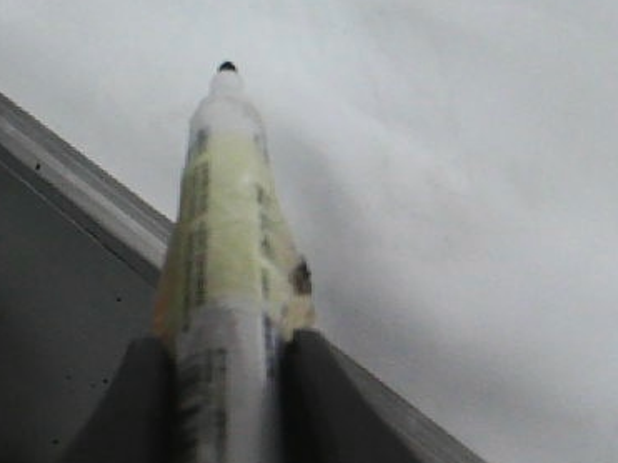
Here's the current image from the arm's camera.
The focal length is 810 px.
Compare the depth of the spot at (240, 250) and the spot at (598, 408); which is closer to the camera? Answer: the spot at (240, 250)
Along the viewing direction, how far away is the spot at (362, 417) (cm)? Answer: 9.2 cm
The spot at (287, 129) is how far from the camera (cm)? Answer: 24.7 cm
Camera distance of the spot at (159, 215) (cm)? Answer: 28.7 cm
